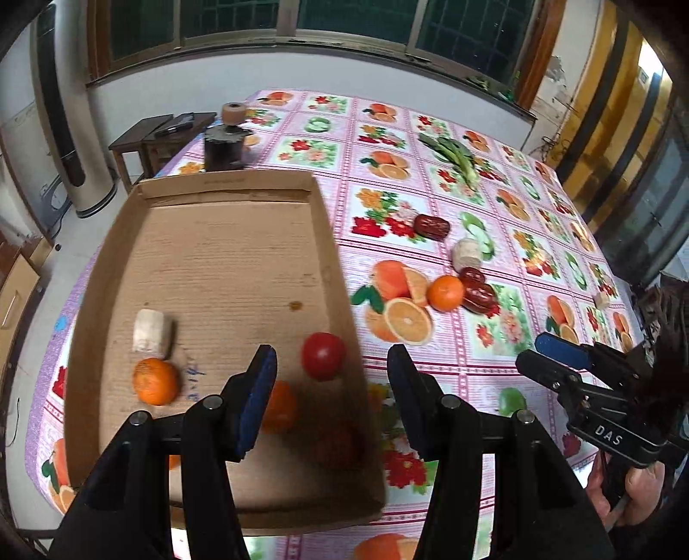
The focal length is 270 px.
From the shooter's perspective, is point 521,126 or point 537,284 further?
point 521,126

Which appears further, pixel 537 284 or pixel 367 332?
pixel 537 284

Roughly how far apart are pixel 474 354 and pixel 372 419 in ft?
0.43

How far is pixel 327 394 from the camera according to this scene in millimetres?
176

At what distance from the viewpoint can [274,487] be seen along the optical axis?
131mm

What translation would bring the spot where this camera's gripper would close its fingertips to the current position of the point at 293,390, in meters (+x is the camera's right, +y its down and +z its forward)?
(-0.026, 0.041, 0.043)

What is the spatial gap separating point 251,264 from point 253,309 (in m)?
0.05

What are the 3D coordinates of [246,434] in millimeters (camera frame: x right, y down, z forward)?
(-27, 49, 72)

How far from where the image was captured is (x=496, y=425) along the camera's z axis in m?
0.07

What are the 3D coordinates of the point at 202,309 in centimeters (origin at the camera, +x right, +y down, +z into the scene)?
(-10.4, 2.2, 19.5)

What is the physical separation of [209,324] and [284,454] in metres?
0.11

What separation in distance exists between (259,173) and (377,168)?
0.19 meters

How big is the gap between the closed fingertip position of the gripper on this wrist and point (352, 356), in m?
0.05

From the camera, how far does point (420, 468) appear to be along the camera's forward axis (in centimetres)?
15.2

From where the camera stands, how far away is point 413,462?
0.15 m

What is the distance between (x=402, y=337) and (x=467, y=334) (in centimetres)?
6.9

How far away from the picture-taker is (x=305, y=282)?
22.9cm

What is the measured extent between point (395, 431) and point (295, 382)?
8.2cm

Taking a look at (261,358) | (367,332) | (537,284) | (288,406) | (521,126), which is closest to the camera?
(261,358)

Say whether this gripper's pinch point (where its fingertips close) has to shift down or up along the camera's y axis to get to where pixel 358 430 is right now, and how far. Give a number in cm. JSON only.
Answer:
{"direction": "down", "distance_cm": 5.9}

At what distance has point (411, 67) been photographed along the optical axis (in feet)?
3.02

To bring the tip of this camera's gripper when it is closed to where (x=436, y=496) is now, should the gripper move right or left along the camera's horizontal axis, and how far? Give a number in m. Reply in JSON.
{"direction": "right", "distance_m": 0.025}

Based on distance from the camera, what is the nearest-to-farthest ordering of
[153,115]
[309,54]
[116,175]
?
[309,54], [153,115], [116,175]

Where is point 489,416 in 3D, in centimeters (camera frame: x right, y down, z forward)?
(5.4, 4.6, 7.1)

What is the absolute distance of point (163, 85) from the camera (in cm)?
98.5

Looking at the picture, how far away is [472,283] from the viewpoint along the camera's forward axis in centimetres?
23.2

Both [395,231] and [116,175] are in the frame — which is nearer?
[395,231]
